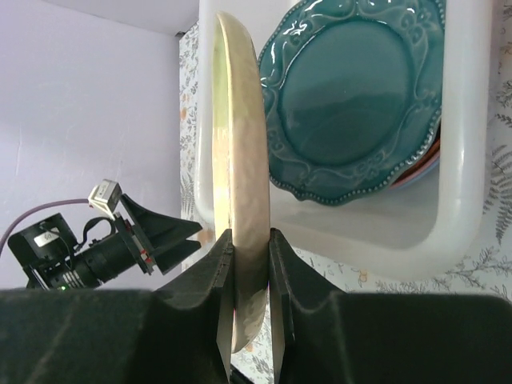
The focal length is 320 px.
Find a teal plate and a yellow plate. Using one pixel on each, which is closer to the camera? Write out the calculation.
Teal plate: pixel (350, 68), depth ≈ 28.0 cm
Yellow plate: pixel (238, 144), depth ≈ 11.3 cm
Compare the depths: 11.3 < 28.0
Answer: yellow plate
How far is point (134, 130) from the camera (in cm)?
75.5
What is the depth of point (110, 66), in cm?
72.2
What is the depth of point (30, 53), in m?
0.636
